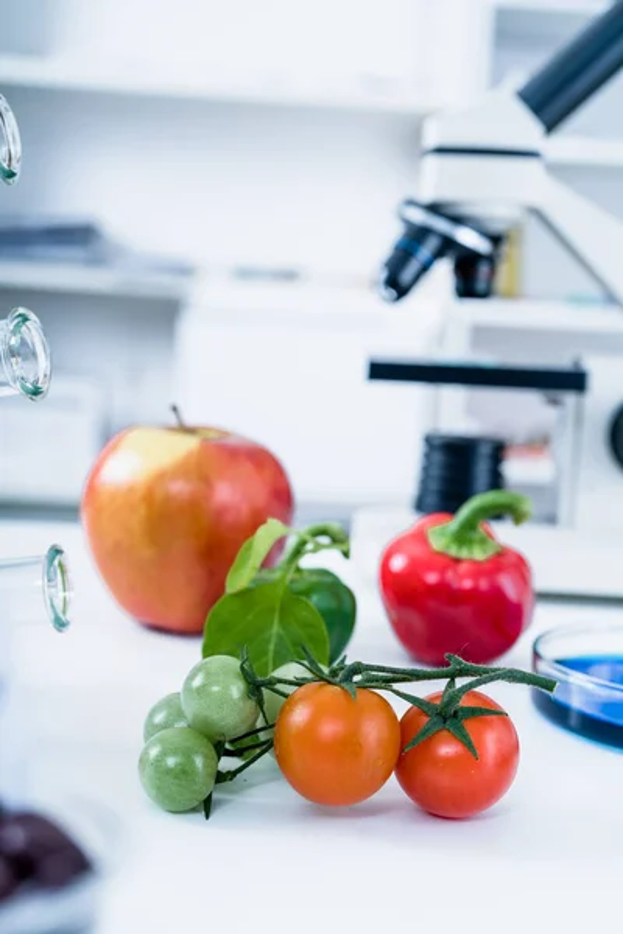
Input: Width across the red bell pepper, please.
[1] 9.4 centimeters
[2] 5.9 centimeters
[3] 23.3 centimeters
[4] 14.8 centimeters
Output: 2
Input: Is the red apple farther from the camera than the green cherry tomato located at (178, 769), or is it the other way around?
[1] the red apple
[2] the green cherry tomato
Output: 1
Input: Any idea how wide the green cherry tomato located at (178, 769) is? Give it in cm.
Output: 2.4 centimeters.
Input: how wide is the red apple, more than 14 centimeters?
[1] Yes
[2] No
Output: 2
Input: Let me know whether the red cherry tomato located at (455, 765) exceeds 2 centimeters in width.
[1] Yes
[2] No
Output: 1
Input: Edge to edge, how wide is the orange cherry tomato located at (337, 743)?
[1] 1.9 centimeters
[2] 6.6 centimeters
[3] 1.0 centimeters
[4] 3.5 centimeters
Output: 4
